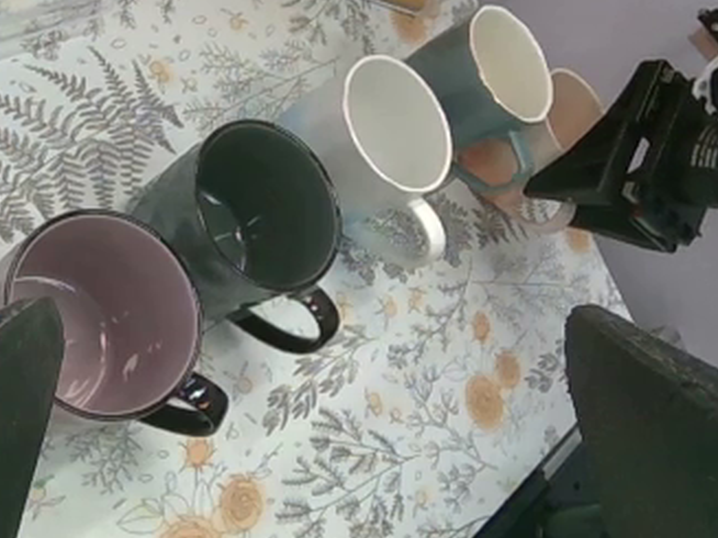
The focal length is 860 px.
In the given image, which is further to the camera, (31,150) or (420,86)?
(420,86)

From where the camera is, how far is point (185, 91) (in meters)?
0.520

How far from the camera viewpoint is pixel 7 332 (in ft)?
0.408

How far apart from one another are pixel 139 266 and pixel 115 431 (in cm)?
9.7

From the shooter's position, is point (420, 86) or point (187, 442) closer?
point (187, 442)

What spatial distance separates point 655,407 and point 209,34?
48.4 cm

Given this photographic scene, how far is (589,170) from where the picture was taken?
0.567 m

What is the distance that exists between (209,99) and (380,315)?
0.181m

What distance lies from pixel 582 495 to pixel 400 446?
178 mm

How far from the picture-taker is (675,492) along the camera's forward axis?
0.353ft

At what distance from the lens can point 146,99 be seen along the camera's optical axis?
0.498 metres

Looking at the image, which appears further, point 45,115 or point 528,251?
point 528,251

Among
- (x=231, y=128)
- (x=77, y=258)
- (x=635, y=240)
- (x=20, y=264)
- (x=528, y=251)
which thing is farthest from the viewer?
(x=528, y=251)

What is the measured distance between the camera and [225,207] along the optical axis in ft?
1.631

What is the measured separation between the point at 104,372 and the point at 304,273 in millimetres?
110

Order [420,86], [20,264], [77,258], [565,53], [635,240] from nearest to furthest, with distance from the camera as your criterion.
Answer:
[20,264]
[77,258]
[420,86]
[635,240]
[565,53]

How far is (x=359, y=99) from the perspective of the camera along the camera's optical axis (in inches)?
20.61

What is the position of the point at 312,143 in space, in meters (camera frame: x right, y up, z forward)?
(-0.027, 0.073, 0.498)

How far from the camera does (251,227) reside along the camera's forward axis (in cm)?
49.3

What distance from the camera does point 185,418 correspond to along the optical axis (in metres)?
0.401

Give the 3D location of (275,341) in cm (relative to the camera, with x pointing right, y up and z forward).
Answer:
(-4.6, -3.9, 46.9)

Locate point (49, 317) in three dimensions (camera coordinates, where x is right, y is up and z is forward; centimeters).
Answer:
(-5.2, -0.8, 14.4)

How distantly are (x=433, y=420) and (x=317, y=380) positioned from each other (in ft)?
0.334
